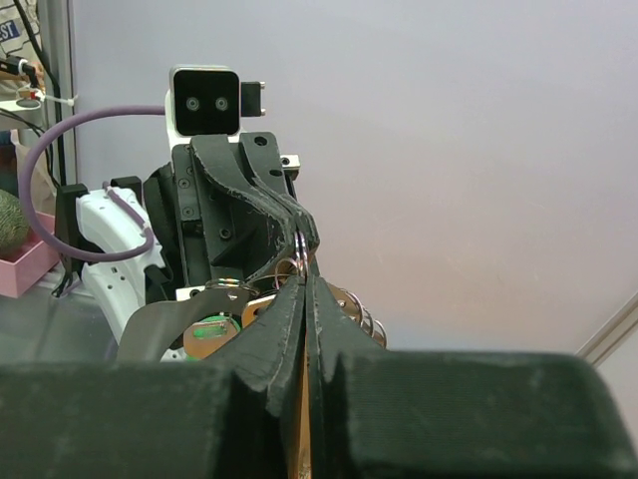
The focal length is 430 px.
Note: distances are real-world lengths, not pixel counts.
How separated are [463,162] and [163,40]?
1.494 ft

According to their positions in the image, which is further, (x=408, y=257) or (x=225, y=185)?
(x=408, y=257)

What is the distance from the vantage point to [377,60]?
0.567 m

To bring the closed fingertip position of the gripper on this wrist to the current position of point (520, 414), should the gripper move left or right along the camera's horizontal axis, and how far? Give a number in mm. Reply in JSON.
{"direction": "right", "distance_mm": 25}

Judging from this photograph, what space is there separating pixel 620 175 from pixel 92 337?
0.866 m

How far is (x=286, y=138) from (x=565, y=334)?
26.78 inches

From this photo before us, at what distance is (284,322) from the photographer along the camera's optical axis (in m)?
0.102

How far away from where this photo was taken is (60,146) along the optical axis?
609 millimetres

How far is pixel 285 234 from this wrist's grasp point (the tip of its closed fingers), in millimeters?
23

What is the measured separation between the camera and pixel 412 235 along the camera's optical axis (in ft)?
2.378

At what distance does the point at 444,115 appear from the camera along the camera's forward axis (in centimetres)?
61.1

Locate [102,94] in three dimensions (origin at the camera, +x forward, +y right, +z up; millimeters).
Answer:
(582, -302, 202)

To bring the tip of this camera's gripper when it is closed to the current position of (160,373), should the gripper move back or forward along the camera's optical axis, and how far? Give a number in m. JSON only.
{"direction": "back", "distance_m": 0.115}

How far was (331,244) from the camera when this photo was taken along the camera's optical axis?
0.736 m

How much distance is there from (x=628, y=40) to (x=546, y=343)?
56.9 cm

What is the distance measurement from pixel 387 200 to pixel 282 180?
1.582 feet

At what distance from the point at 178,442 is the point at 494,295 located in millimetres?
847

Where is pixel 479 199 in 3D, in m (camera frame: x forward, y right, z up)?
(0.688, 0.256, 0.065)

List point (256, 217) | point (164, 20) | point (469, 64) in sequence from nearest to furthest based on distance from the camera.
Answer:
point (256, 217)
point (164, 20)
point (469, 64)

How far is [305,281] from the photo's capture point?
0.140 metres

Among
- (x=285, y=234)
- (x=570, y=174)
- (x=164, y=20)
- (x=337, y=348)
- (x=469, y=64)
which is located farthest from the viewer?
(x=570, y=174)

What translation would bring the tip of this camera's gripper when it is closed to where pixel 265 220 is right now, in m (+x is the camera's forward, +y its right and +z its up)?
(0.040, -0.013, 0.026)

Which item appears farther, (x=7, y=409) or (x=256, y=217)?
(x=256, y=217)

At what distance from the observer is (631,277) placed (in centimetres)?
78.2

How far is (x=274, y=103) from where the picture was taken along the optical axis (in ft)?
1.963

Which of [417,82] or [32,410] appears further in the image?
[417,82]

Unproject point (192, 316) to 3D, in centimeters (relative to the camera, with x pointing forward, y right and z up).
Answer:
(18.3, -5.4, -3.3)
